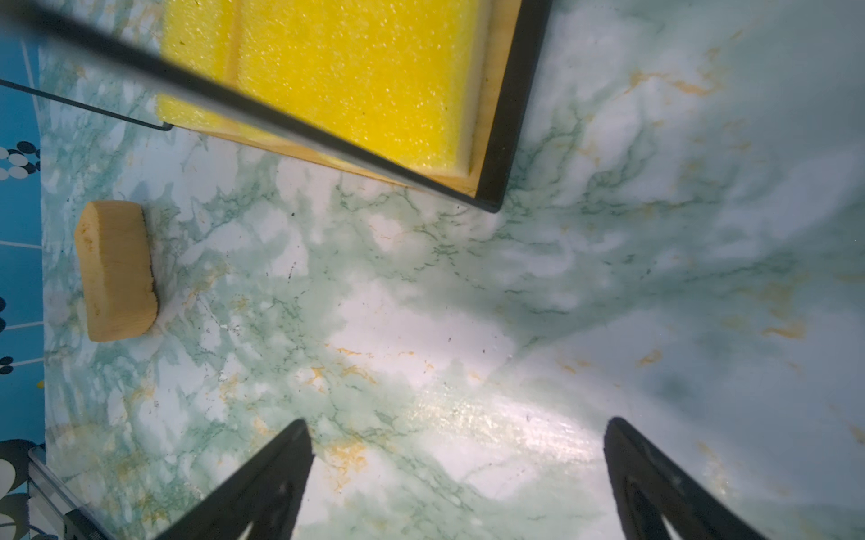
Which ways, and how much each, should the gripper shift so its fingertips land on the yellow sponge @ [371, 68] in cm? left: 3.4 centimetres, up: 9.9 centimetres and forward: 8.4 centimetres
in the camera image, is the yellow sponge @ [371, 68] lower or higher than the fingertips higher
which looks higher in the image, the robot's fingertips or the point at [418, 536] the robot's fingertips
